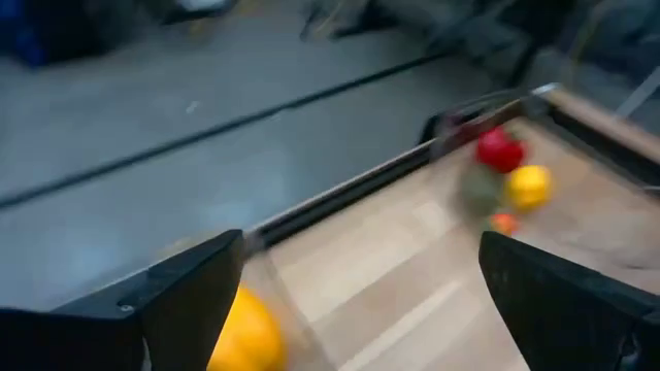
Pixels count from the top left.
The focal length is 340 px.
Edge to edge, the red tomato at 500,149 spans 6.5 cm.
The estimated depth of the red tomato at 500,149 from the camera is 45.4 cm.
